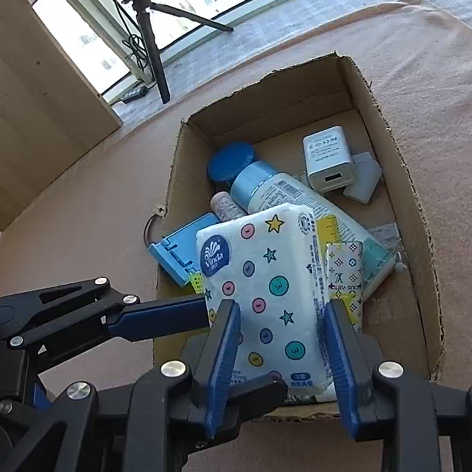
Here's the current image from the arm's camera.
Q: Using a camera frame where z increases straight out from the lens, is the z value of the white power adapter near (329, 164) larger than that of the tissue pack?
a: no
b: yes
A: b: yes
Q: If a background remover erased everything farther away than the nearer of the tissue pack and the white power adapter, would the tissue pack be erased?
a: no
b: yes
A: a: no
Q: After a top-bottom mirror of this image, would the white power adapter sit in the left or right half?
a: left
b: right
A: b: right
